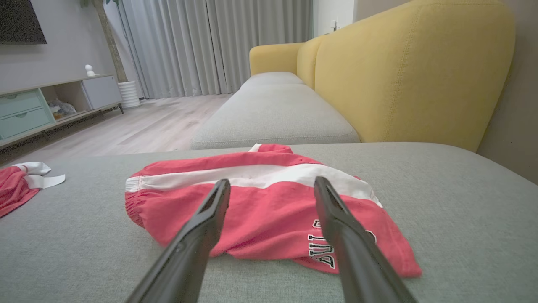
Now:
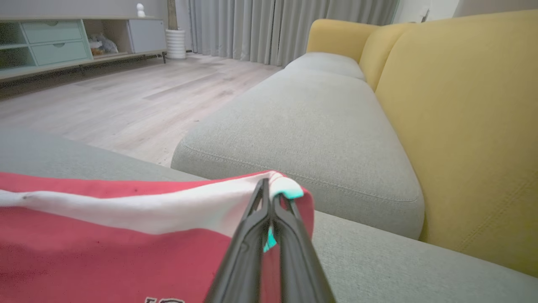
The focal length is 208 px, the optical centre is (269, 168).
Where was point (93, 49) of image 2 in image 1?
[53, 113]
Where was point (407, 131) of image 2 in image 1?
[340, 103]
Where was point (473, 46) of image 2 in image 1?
[356, 40]
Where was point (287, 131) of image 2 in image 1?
[262, 118]
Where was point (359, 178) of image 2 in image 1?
[315, 129]
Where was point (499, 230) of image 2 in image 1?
[394, 128]
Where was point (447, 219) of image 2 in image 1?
[371, 137]
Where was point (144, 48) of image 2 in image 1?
[100, 103]
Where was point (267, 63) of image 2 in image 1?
[218, 93]
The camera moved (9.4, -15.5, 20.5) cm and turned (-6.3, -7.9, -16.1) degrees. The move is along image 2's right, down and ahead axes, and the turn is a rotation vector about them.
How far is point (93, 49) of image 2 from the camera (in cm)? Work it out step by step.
In image 1: (53, 113)
Lens distortion: too large to triangulate
Estimated depth ≈ 197.2 cm
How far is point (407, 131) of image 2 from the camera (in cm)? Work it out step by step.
In image 1: (340, 103)
Lens distortion: small
With the camera's turn undone = (340, 103) rotated by (6.3, 7.9, 16.1) degrees = (398, 101)
Parallax in y = 101 - 131 = -30 px
Pixels from centre = 101 - 168 = -67 px
Depth = (focal length × move down - pixels from centre × move ahead) / parallax = (208 × (-15.5) - (-67) × 20.5) / (-30) = (-3224 - (-1373.5)) / (-30) = -1850.5 / (-30) = 61.7 cm
